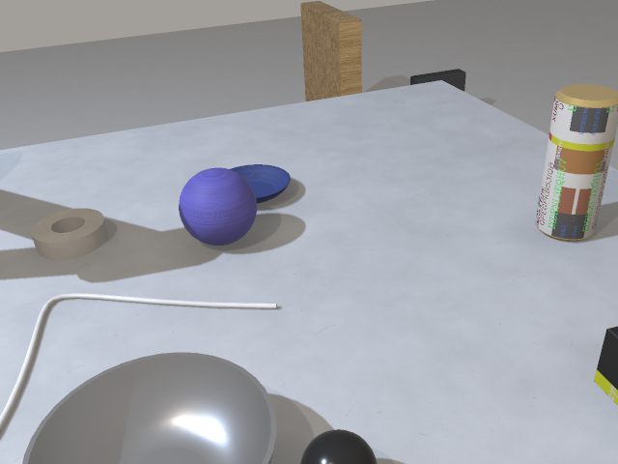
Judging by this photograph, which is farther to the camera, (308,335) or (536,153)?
(536,153)

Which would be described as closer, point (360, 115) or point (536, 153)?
point (536, 153)

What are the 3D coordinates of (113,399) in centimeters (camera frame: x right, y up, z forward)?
(-12.2, -10.5, 38.2)

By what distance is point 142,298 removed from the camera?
0.514 meters

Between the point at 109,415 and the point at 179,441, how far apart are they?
0.151 ft

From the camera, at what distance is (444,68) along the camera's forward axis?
347.1cm

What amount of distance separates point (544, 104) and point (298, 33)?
212.0 cm

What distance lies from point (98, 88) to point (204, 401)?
339.7 cm

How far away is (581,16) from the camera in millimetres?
4427

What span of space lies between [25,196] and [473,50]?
3.508m

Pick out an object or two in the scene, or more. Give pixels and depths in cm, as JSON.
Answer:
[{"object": "ball", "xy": [217, 206], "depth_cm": 54.5}]

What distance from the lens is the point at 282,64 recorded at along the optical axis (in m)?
3.715

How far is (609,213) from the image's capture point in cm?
60.8

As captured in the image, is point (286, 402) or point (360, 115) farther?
point (360, 115)

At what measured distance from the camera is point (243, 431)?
369 mm

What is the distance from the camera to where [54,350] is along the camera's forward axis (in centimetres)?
46.8

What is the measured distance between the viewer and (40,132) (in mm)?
2876

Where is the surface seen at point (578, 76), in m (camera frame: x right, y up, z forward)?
(1.414, 0.812, 3.210)
